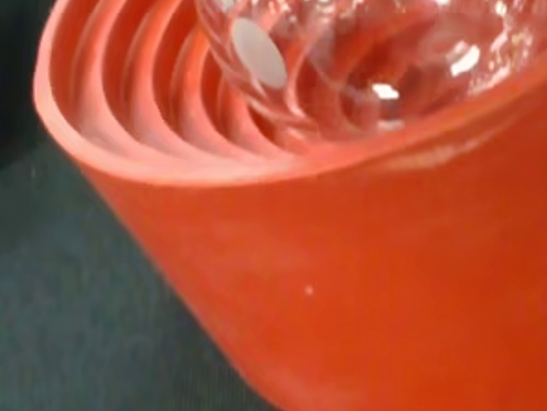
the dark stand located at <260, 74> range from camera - No dark stand in this image.
the surface at <367, 163> to the surface at <245, 391> dist - 2.5 inches.
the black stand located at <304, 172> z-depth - Not visible.
